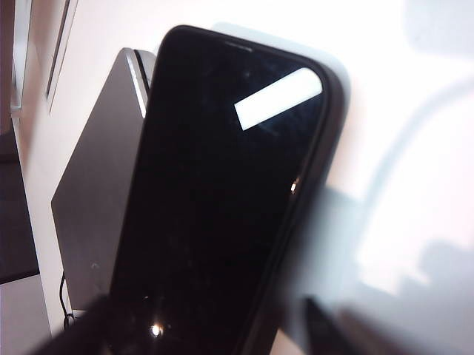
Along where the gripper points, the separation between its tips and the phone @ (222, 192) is 4 cm.
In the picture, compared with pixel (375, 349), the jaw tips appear higher.
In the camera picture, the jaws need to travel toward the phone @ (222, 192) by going up.
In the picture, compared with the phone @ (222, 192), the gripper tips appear lower.
